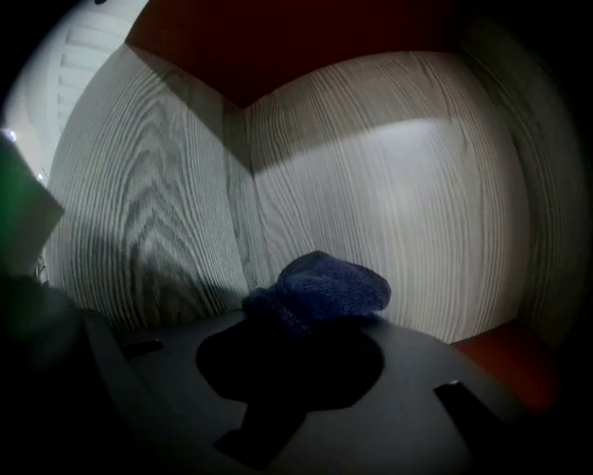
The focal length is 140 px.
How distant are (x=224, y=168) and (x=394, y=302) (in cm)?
16.4

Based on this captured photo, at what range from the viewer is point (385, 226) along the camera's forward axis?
0.085 meters

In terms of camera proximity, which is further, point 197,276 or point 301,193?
point 301,193

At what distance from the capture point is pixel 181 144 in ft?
0.200

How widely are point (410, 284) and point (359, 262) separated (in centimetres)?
4.1

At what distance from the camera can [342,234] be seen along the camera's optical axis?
3.86 inches

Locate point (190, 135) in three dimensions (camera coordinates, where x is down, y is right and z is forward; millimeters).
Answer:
(-65, -69, 67)

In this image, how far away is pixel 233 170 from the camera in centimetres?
10.2

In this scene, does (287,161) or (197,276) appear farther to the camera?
(287,161)

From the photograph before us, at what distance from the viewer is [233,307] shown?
0.088 m

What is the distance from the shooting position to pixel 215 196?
84 mm

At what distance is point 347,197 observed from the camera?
3.67 inches

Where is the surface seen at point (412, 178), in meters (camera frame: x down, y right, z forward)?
(-0.038, 0.077, 0.074)

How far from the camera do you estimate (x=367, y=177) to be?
0.086m

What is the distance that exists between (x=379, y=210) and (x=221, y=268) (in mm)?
110

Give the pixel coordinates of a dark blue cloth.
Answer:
(325, 290)

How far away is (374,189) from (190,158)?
12.1 centimetres

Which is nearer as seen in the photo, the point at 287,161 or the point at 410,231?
the point at 410,231
